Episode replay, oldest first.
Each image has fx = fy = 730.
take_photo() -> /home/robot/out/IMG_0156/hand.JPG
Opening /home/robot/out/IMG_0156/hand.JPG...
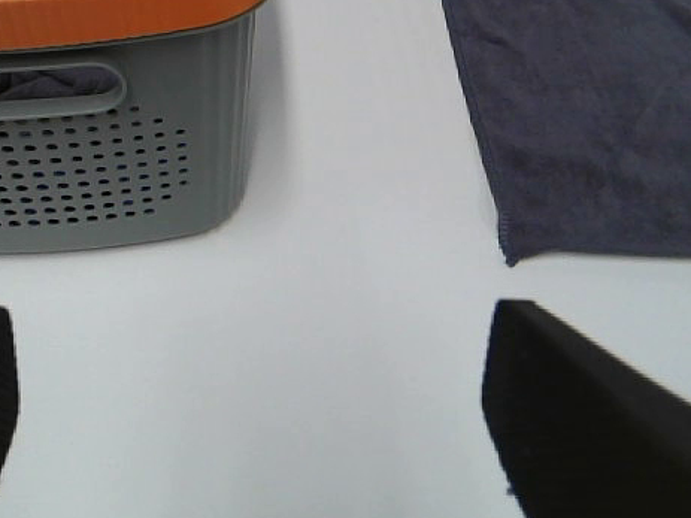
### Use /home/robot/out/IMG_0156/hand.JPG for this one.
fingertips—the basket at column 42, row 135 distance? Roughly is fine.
roughly 25 cm

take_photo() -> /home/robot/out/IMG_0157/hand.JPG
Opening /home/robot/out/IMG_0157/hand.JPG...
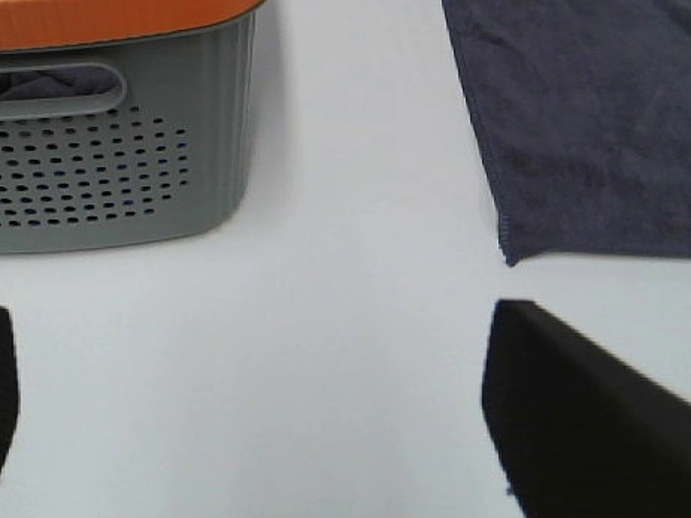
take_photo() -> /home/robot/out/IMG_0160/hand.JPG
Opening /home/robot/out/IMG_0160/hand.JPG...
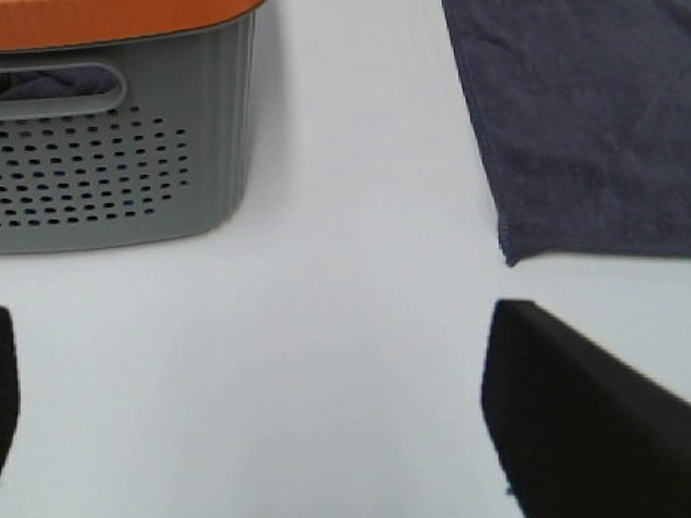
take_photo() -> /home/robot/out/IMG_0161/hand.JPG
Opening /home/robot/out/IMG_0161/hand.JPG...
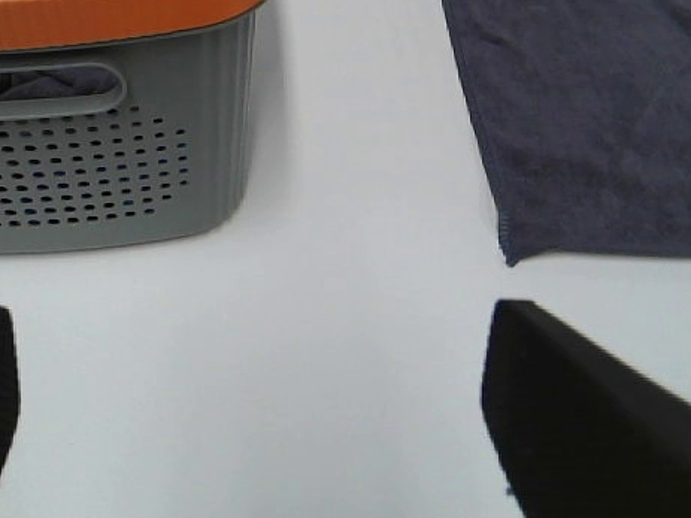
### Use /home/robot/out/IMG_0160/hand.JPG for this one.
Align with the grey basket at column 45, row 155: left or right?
Left for the grey basket at column 45, row 155.

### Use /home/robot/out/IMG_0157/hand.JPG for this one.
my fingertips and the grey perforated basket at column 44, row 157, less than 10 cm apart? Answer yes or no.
No.

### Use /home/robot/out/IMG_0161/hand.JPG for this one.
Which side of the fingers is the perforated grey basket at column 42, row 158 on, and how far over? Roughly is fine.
It's 10 cm left.

